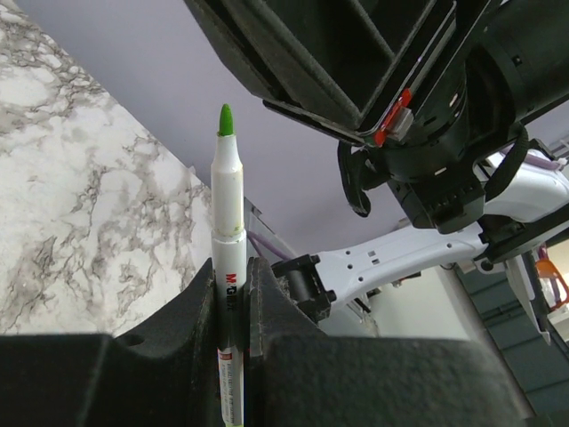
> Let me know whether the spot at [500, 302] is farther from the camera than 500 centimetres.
No.
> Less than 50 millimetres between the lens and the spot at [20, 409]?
Yes.
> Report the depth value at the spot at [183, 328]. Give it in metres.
0.078 metres.
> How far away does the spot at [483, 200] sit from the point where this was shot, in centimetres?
25.2 centimetres.
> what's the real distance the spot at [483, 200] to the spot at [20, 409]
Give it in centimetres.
26.8 centimetres.
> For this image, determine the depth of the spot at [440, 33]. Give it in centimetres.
12.5 centimetres.
